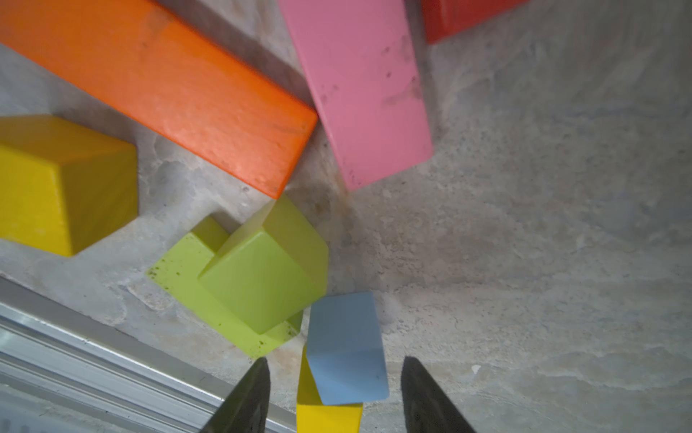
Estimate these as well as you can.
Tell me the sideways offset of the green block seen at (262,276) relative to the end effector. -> left by 2.5 centimetres
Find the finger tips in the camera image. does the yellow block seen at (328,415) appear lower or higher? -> lower
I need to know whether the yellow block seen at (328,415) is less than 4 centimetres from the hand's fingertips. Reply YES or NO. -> YES
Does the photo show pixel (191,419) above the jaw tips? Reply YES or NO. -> NO
